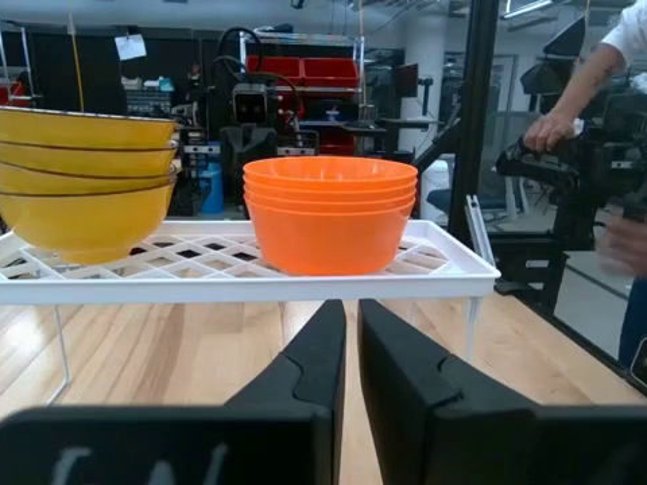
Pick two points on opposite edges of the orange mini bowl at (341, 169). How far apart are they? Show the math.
True size ≈ 10.6 cm
Edges: (244, 173), (415, 173)
Size in pixels = 415 - 244 = 171 px
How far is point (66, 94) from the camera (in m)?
4.258
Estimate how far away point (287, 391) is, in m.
0.062
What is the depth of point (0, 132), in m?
0.233
